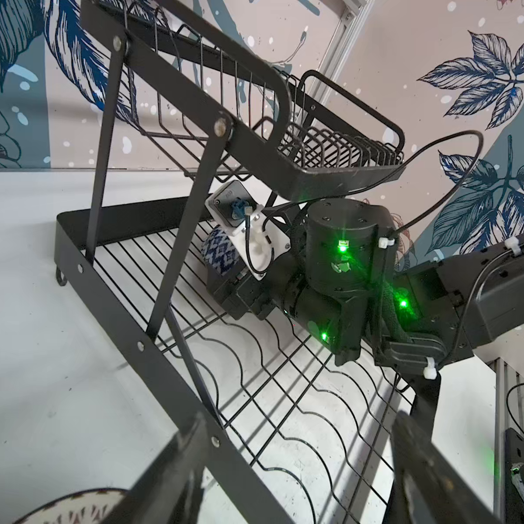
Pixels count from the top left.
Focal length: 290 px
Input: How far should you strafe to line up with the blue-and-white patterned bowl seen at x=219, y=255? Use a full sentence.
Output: The lateral move that lines the hand up with the blue-and-white patterned bowl seen at x=219, y=255 is 10.2 cm left.
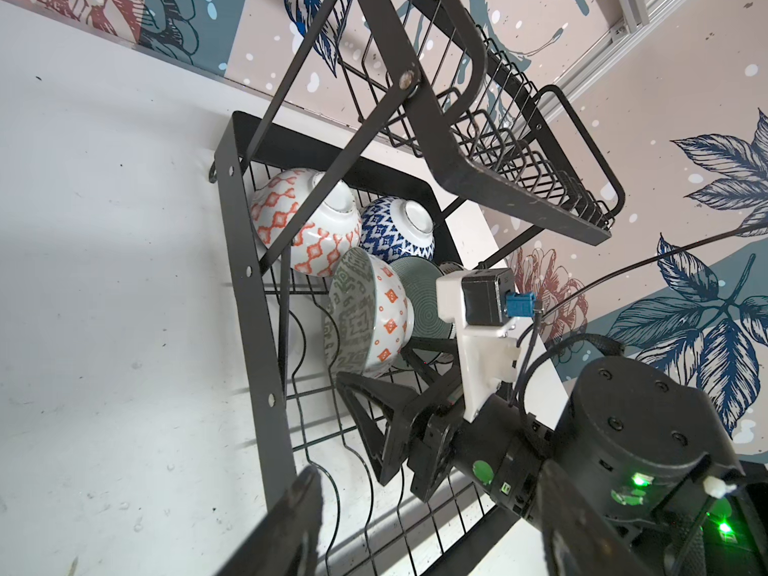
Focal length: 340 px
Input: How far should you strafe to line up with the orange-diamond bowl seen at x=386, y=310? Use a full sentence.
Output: The lateral move that lines the hand up with the orange-diamond bowl seen at x=386, y=310 is 3.5 cm left.
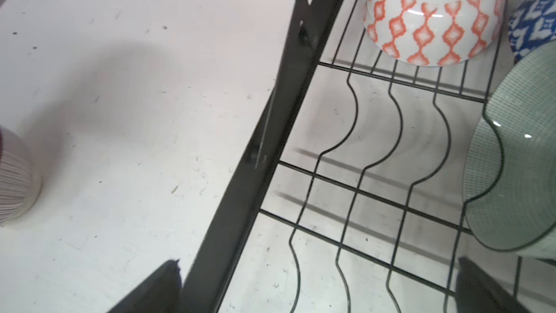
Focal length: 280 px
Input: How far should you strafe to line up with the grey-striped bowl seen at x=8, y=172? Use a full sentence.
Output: The lateral move that lines the hand up with the grey-striped bowl seen at x=8, y=172 is 27.2 cm left.
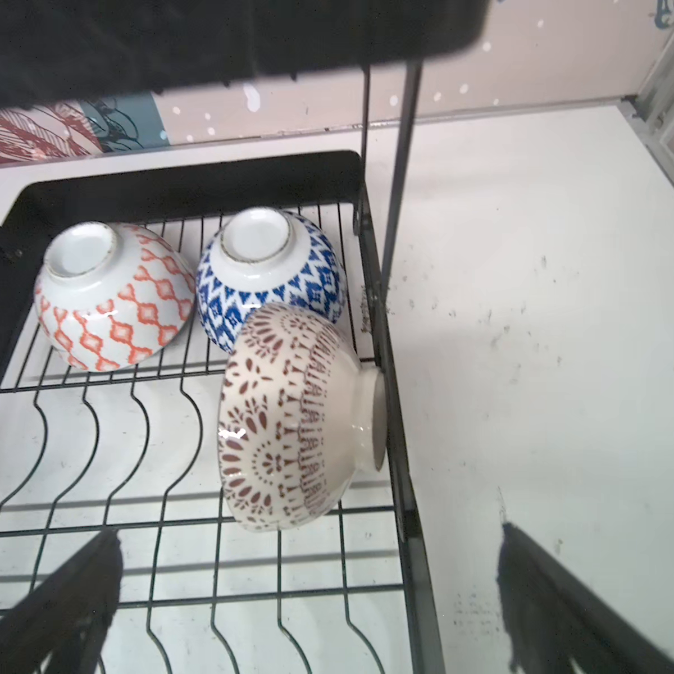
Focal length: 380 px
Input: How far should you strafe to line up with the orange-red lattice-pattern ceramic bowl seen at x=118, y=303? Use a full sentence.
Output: The lateral move that lines the hand up with the orange-red lattice-pattern ceramic bowl seen at x=118, y=303 is 12.9 cm left.
